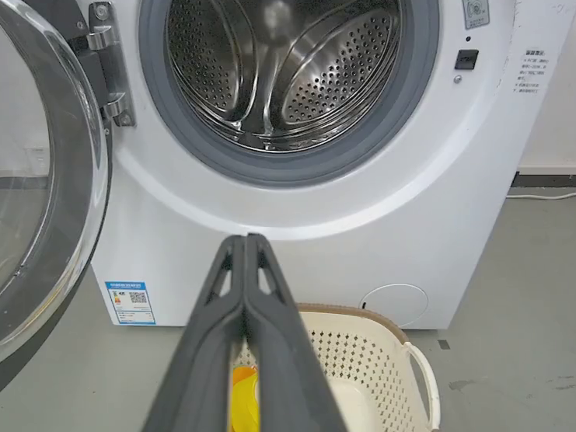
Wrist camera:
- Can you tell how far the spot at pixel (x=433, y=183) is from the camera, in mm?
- 513 mm.
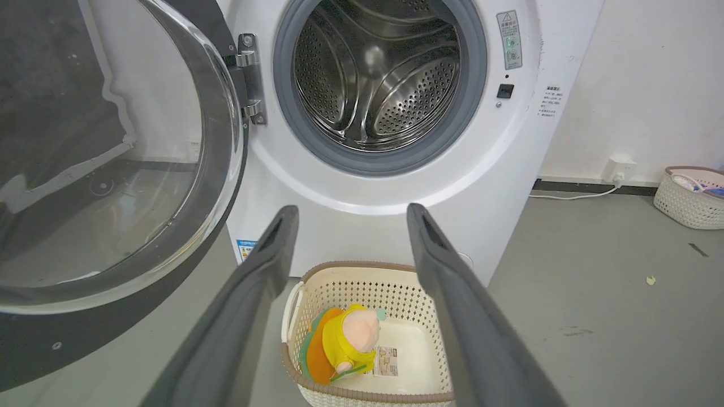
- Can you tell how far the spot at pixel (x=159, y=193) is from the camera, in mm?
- 342 mm.
